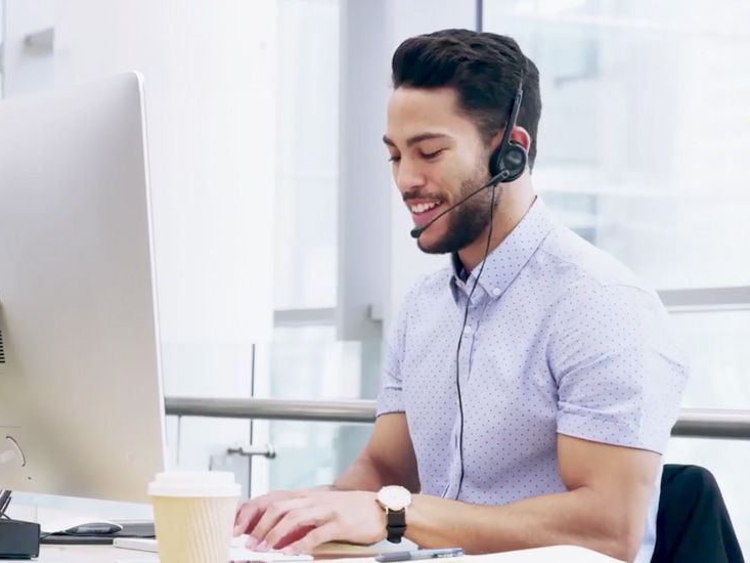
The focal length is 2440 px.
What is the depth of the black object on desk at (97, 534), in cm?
266.8
